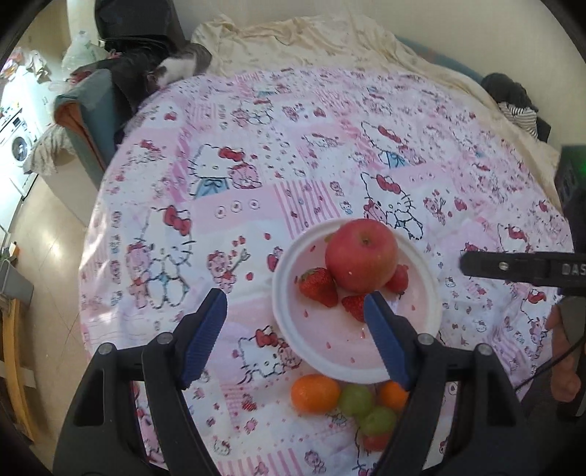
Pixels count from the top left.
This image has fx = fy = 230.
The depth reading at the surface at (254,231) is 26.9 cm.
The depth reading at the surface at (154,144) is 30.5 cm.
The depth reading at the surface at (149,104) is 35.2 cm.
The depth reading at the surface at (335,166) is 35.4 cm.
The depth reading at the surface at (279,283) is 23.1 cm.
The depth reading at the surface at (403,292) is 24.2 cm.
